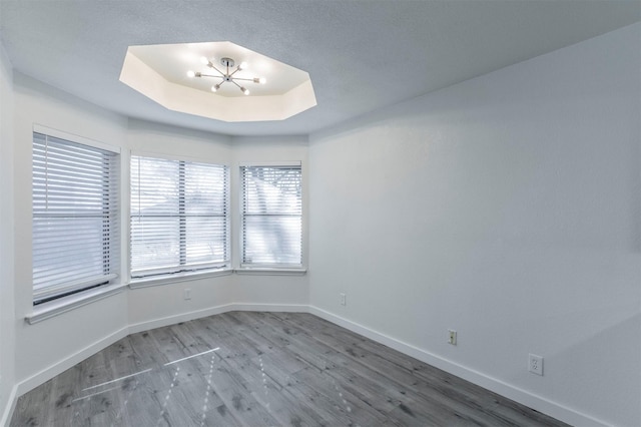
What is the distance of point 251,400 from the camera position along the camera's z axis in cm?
219

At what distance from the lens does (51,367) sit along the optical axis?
2455 millimetres

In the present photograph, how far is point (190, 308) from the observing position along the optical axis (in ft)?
12.5

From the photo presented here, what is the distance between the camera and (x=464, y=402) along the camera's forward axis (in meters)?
2.16

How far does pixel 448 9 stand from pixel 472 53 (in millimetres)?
577

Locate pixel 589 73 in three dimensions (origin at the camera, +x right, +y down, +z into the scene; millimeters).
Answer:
(1718, -892, 1875)

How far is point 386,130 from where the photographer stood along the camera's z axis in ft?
10.1

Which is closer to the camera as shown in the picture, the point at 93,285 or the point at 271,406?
the point at 271,406

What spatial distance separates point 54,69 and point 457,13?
2832mm

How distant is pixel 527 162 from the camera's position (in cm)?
213

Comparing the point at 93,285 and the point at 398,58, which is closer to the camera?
the point at 398,58

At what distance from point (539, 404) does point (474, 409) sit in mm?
439

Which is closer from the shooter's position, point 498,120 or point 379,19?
point 379,19

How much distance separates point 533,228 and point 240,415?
8.03 ft

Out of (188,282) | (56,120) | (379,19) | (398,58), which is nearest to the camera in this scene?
(379,19)

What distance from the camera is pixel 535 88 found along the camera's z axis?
2090mm

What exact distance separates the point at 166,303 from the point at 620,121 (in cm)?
446

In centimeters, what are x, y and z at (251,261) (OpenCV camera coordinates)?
(-98, 68, 418)

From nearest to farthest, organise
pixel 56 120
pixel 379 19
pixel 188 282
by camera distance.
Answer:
pixel 379 19
pixel 56 120
pixel 188 282

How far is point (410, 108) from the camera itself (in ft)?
9.41

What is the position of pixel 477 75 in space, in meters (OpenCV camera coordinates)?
(1.27, -1.11, 2.37)

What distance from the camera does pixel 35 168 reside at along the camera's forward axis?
95.4 inches

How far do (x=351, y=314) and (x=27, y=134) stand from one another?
3.46m
